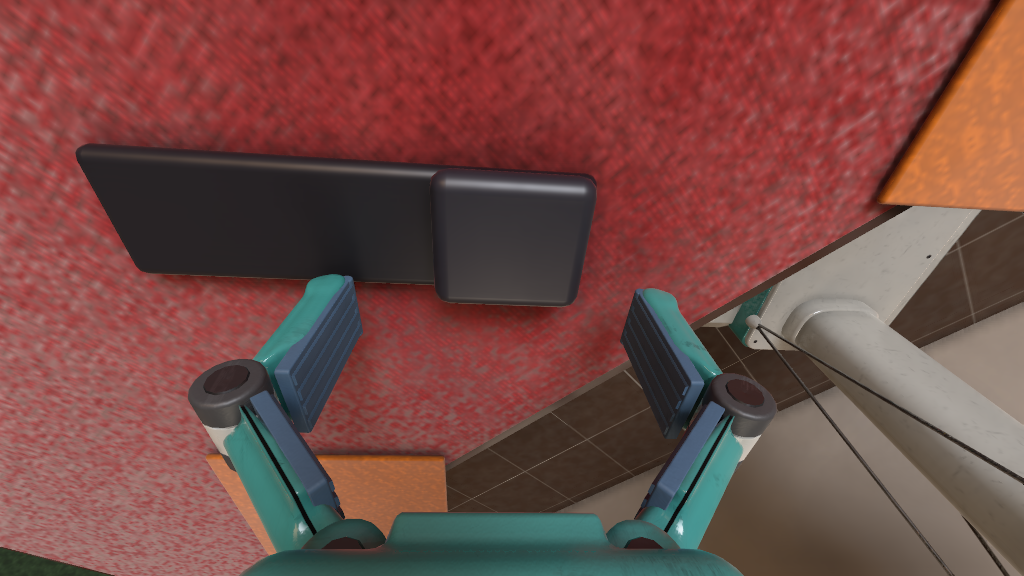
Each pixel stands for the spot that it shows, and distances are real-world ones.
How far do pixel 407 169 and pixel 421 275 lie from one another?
0.038m

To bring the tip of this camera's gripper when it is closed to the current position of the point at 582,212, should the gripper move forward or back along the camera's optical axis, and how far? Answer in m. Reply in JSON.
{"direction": "back", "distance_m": 0.022}

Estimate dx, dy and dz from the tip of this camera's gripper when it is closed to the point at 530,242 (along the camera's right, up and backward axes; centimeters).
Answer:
(1.2, 2.2, 1.7)

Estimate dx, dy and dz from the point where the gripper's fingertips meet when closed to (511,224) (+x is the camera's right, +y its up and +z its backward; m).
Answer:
(0.006, 0.027, 0.020)

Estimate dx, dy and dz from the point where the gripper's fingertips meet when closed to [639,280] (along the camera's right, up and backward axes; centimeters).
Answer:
(5.7, 1.1, -1.6)

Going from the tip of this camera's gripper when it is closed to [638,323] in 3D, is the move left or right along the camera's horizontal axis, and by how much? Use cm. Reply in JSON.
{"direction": "right", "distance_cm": 4.9}

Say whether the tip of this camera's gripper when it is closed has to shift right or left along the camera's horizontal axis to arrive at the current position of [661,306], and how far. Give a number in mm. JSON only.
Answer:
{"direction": "right", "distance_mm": 54}

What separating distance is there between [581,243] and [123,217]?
147 mm

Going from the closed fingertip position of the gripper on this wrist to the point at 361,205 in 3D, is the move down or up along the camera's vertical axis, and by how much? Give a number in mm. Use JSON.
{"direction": "up", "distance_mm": 34}

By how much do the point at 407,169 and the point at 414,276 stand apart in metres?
0.038

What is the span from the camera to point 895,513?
1013 mm

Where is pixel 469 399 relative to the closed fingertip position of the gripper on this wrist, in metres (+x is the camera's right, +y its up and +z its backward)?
(-0.015, -0.048, -0.052)

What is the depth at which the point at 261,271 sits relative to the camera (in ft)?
0.438

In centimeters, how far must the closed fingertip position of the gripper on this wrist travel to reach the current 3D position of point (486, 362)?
4.7

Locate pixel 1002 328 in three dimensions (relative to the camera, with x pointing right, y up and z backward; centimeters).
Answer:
(143.4, -11.8, -109.9)

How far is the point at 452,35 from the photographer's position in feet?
0.342

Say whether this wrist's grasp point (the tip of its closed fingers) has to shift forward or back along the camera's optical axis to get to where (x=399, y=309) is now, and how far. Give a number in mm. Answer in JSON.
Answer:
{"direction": "forward", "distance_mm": 20}

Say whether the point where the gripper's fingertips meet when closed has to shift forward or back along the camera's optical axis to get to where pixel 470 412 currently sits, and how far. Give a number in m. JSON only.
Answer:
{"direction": "forward", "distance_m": 0.057}

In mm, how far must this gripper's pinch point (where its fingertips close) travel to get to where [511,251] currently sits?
25

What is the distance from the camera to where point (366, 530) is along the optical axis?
0.202ft
